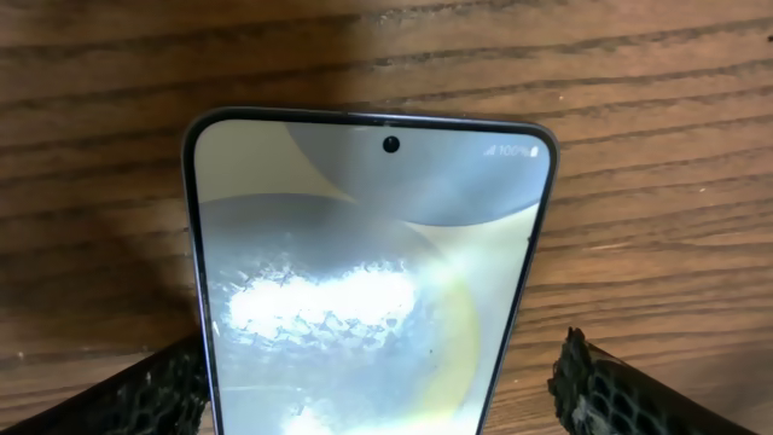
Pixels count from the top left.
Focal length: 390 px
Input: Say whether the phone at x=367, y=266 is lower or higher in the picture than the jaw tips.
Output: higher
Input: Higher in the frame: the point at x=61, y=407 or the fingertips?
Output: the fingertips
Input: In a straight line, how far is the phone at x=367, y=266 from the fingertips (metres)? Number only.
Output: 0.024
